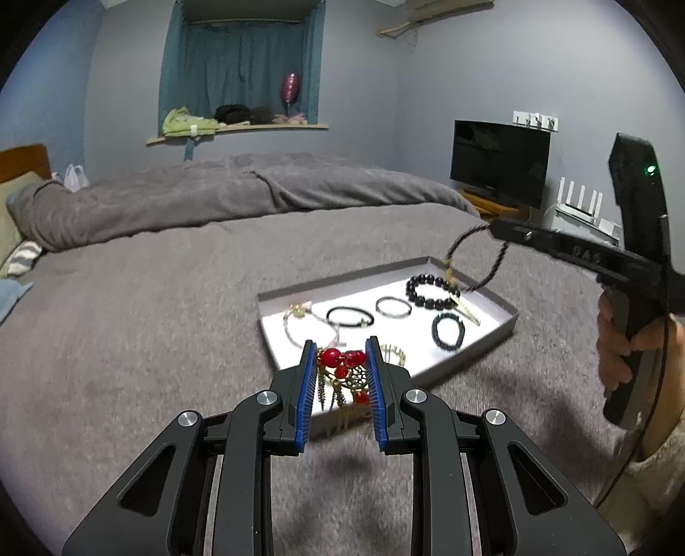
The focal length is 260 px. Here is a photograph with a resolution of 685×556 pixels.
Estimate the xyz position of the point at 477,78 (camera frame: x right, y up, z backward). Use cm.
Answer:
(99.3, 150.3, -131.5)

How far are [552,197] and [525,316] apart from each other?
1.27 meters

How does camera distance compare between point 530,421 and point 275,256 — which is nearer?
point 530,421

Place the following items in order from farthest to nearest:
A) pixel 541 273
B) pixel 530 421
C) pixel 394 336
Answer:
pixel 541 273
pixel 394 336
pixel 530 421

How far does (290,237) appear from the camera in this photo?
23.08 inches

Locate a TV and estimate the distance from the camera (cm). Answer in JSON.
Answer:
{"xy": [499, 161], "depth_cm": 124.8}

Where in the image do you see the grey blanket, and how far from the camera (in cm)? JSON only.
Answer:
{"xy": [171, 321], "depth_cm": 31.5}

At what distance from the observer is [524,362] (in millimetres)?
256

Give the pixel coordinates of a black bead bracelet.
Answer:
(430, 292)

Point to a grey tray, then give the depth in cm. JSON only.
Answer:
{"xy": [412, 333], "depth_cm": 31.0}

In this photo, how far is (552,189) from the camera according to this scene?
1062mm

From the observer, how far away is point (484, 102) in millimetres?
1357

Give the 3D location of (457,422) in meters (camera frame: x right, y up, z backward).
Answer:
(0.036, -0.044, -0.069)

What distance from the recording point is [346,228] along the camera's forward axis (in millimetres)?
644

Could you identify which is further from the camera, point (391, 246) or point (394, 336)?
point (391, 246)

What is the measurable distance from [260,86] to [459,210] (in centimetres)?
254.5

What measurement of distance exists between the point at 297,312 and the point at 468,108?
2.04m

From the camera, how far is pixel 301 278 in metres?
0.43

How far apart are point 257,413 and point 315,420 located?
125mm

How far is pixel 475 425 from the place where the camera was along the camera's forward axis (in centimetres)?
6.8

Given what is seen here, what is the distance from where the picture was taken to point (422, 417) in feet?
0.22
